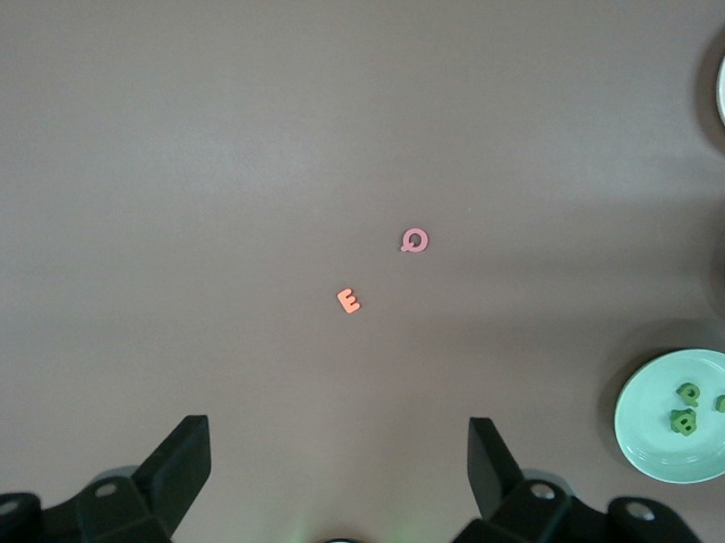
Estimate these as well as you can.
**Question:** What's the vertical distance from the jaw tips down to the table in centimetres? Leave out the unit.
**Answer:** 45.3

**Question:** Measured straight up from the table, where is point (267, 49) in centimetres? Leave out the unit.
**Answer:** 0.0

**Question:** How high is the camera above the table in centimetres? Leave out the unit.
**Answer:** 60.4

